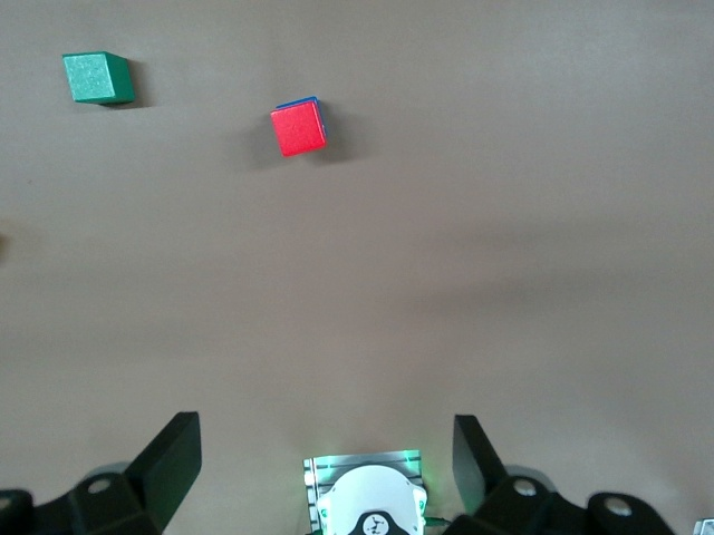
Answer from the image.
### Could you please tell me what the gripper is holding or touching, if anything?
The gripper's open fingers do not appear to be holding or touching anything.

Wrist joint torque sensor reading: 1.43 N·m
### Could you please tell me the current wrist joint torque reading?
1.43 N·m

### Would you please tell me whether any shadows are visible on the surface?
Yes, there are.

### is the spot at pixel 455,22 nearer to camera compared to the spot at pixel 212,464
Yes or no?
Yes

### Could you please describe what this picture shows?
A view from a robot's wrist camera shows two black gripper fingers at the bottom edge, small coloured blocks on a plain greyish-beige surface, and a white device with a round logo between the fingers.

